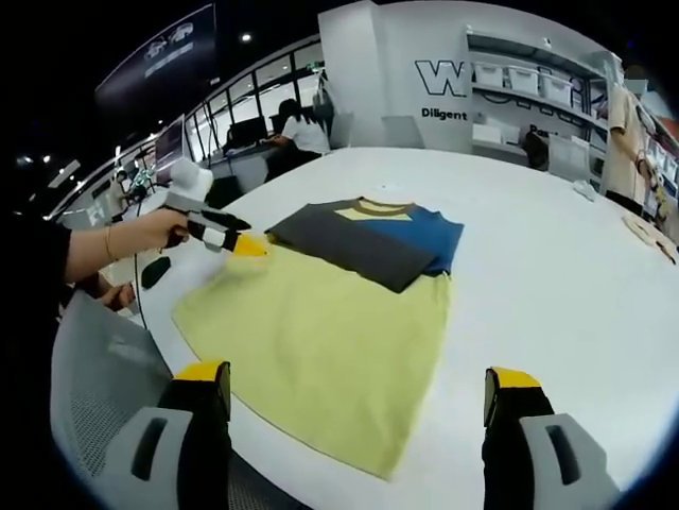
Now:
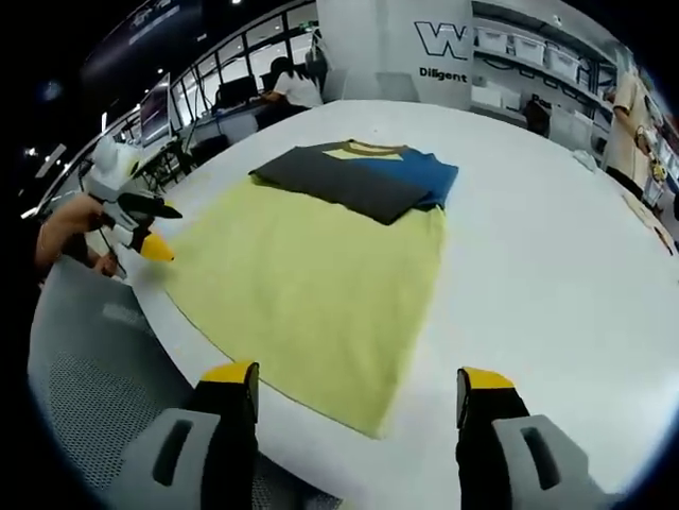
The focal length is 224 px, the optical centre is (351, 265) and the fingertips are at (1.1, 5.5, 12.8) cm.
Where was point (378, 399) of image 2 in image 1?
[390, 448]
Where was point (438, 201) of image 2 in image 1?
[445, 266]
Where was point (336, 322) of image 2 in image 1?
[352, 386]
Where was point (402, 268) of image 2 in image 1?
[411, 339]
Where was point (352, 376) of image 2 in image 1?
[367, 429]
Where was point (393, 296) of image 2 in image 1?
[403, 365]
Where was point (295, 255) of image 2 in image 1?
[313, 323]
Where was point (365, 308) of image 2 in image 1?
[378, 374]
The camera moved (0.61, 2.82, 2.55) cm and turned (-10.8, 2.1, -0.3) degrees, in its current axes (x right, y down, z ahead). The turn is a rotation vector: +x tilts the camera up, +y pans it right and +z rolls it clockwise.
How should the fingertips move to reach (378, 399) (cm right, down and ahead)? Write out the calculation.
In image 1: (390, 448)
Lens distortion: too large to triangulate
Estimated depth ≈ 13.3 cm
Right of the camera ≈ 1.9 cm
Down from the camera ≈ 9.2 cm
Offset = (right, down, depth) - fingertips = (1.9, 9.2, 13.3) - (1.1, 5.5, 12.8) = (0.8, 3.7, 0.5) cm
Between the fingers? no
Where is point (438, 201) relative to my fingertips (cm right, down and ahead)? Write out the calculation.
In image 1: (445, 266)
Lens distortion: too large to triangulate
Estimated depth ≈ 25.4 cm
Right of the camera ≈ 10.8 cm
Down from the camera ≈ -8.0 cm
Offset = (right, down, depth) - fingertips = (10.8, -8.0, 25.4) - (1.1, 5.5, 12.8) = (9.7, -13.5, 12.6) cm
Between the fingers? no
